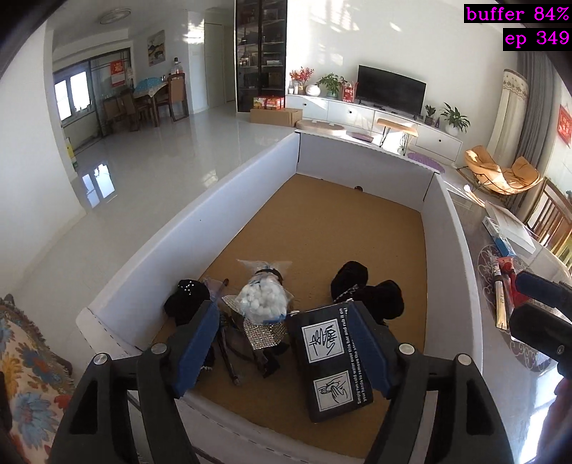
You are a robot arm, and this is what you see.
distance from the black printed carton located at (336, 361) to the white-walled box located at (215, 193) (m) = 0.21
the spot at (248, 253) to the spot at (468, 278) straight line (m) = 0.26
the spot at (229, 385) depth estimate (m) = 0.17
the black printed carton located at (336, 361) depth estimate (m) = 0.14
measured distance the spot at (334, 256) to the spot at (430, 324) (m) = 0.16
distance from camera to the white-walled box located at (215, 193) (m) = 0.24
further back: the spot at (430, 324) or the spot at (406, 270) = spot at (406, 270)
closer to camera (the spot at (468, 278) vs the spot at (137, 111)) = spot at (468, 278)
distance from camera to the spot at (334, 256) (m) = 0.29
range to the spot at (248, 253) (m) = 0.29
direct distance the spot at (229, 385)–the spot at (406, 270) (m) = 0.27
